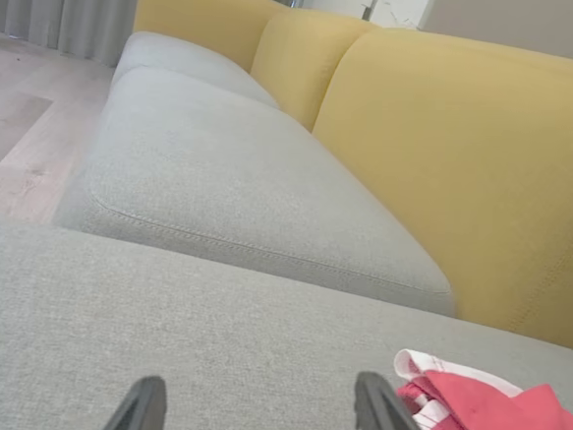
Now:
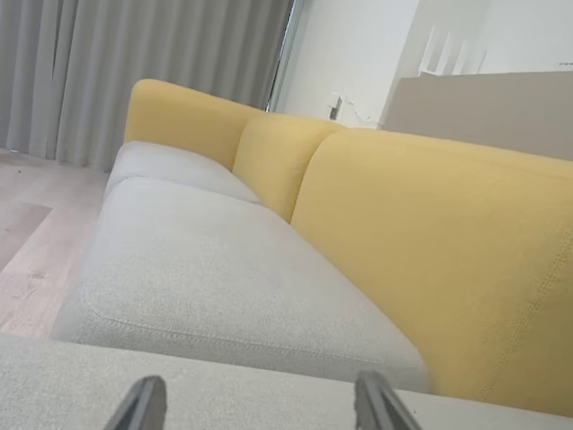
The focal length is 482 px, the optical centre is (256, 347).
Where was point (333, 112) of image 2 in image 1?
[367, 12]
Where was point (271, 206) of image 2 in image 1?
[291, 111]
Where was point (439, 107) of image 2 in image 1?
[489, 11]
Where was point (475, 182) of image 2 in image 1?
[531, 91]
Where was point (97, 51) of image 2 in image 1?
out of view
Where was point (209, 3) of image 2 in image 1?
out of view
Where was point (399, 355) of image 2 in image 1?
[426, 278]
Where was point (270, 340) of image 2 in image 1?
[292, 250]
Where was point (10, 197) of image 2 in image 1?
[8, 86]
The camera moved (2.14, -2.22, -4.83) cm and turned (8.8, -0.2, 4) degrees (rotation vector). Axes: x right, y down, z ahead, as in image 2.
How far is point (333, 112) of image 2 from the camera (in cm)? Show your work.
Match in image 1: (367, 12)
Lens distortion: too large to triangulate
Depth by eye: about 226.8 cm
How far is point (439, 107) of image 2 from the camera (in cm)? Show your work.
Match in image 1: (489, 11)
Lens distortion: too large to triangulate
Depth by eye: about 148.3 cm
